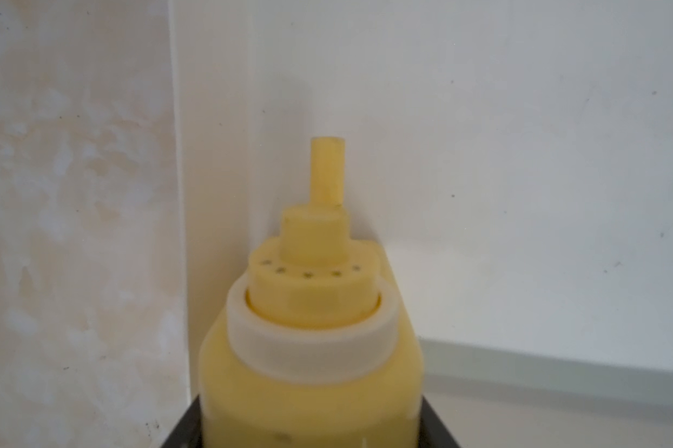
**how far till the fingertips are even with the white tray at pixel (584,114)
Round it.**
Approximately 2 inches

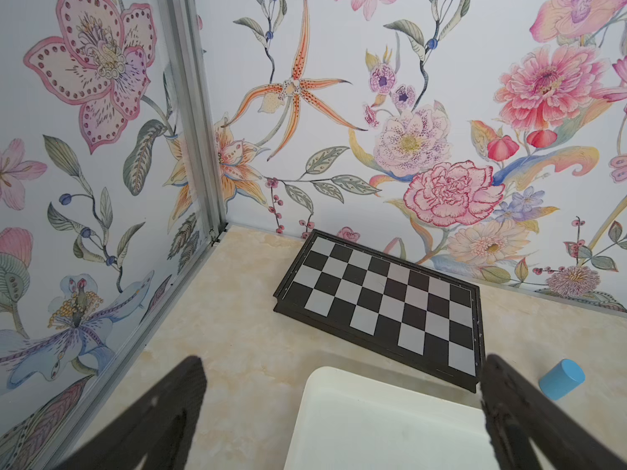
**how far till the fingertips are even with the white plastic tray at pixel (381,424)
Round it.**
Approximately 5 inches

